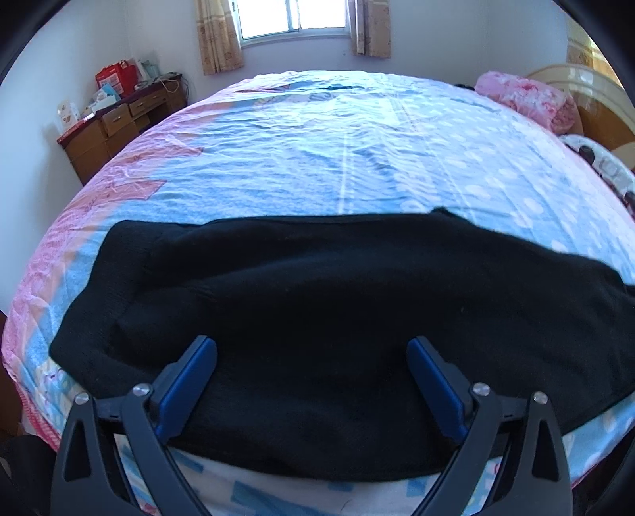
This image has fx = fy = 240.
| true distance the spot at pixel [238, 265] to the black pants located at [317, 310] | 0.052 m |
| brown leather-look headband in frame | False |
| straight-line distance the bed located at [277, 167] to the spot at pixel [346, 464] | 0.262 m |
